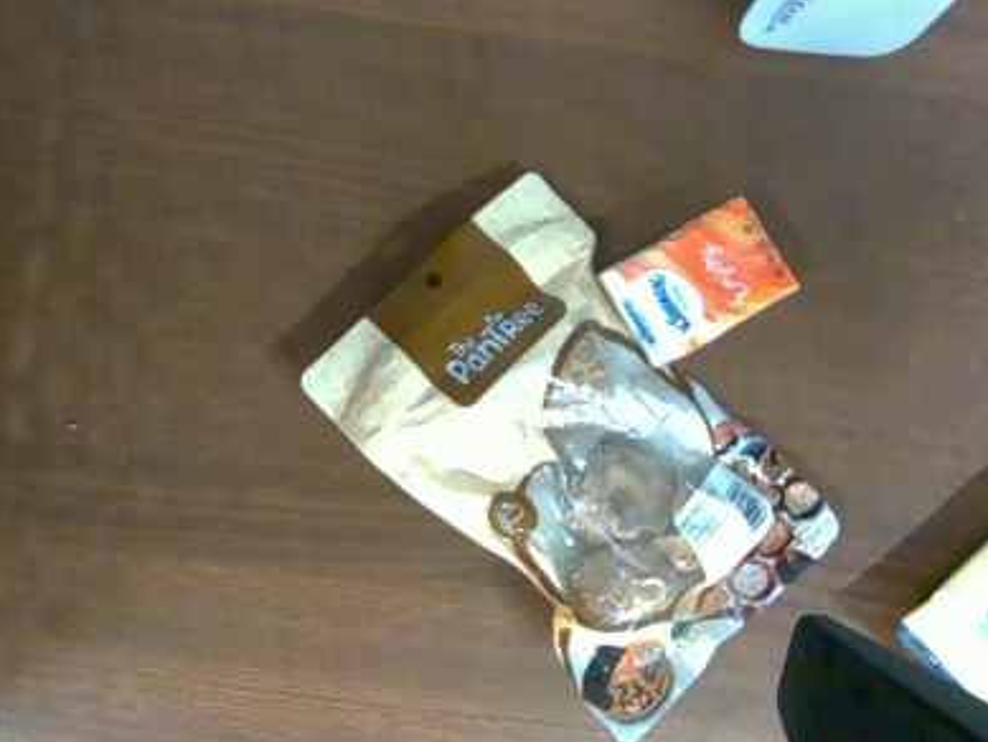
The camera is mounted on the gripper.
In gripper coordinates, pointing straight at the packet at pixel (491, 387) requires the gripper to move down.
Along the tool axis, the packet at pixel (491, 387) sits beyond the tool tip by 25 centimeters.
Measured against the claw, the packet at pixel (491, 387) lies right.
